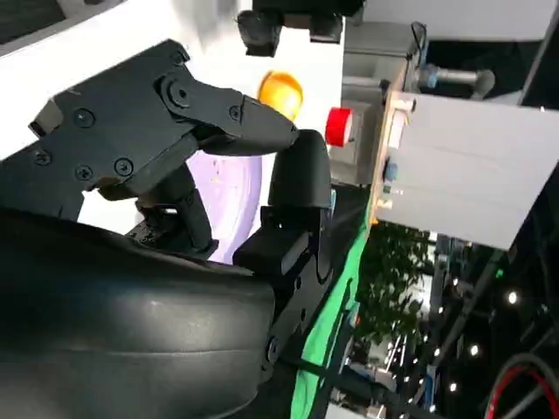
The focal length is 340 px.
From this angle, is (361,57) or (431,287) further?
(431,287)

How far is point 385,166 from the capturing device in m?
2.175

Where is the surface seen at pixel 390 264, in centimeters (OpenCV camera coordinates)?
(123.4, 58.3, 380.7)

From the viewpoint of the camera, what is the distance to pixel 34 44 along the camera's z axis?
0.175m

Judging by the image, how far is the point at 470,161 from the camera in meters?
2.042

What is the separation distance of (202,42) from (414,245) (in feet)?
12.683

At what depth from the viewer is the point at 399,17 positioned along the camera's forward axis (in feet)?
8.541

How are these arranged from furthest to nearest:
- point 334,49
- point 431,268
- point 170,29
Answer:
point 431,268 > point 334,49 > point 170,29

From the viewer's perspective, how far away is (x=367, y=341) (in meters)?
4.080

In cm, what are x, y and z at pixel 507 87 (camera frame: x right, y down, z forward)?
(175.9, -97.1, 262.6)

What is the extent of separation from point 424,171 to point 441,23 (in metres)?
1.278

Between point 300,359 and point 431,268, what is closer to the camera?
point 300,359

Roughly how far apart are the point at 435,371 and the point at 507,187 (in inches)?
118.93

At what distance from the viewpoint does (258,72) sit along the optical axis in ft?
1.381

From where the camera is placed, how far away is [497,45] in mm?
2583

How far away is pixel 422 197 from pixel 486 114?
605 millimetres

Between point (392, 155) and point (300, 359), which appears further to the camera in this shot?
point (392, 155)

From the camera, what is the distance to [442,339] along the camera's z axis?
422.0cm

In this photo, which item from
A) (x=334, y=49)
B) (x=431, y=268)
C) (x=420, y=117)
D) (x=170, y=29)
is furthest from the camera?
(x=431, y=268)

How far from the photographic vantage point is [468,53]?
2.648m

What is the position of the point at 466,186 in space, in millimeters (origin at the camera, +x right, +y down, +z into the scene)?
(1159, -163, 2111)

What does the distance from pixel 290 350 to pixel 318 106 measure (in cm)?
60.2

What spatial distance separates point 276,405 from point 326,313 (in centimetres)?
28.4
